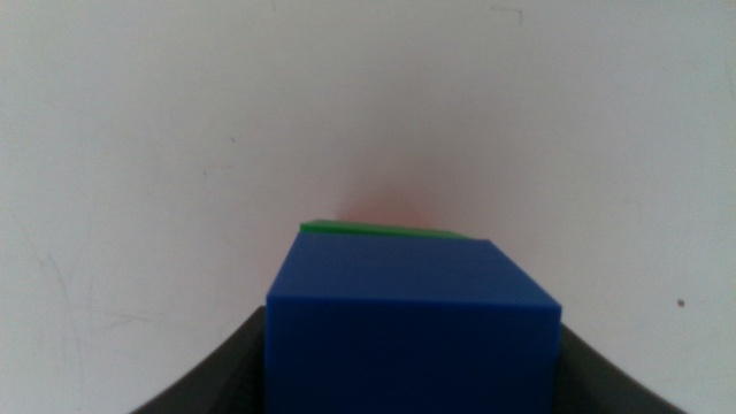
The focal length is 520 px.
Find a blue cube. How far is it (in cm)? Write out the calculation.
Pixel: (412, 322)
Opposite edges: (266, 323), (559, 323)
Size in pixels = 559 - 266 = 293 px
Physical size ≈ 5.5 cm
Distance = focal length × physical size / size in pixels = 520 × 5.5 / 293 = 9.8 cm
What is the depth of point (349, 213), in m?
0.239
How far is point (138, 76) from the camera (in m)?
0.236
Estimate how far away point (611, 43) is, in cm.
24.6
